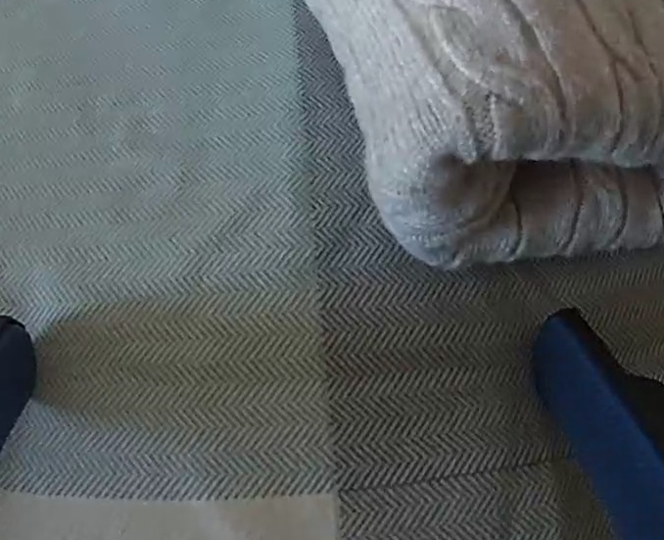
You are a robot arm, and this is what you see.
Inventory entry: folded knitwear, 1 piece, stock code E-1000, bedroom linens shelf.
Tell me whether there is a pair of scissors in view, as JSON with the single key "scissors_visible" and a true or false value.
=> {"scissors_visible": false}
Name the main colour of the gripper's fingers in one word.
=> Blue
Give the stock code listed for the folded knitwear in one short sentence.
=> The stock code is E-1000.
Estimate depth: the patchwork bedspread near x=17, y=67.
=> 0.135 meters
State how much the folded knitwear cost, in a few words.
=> Can't tell from the photo.
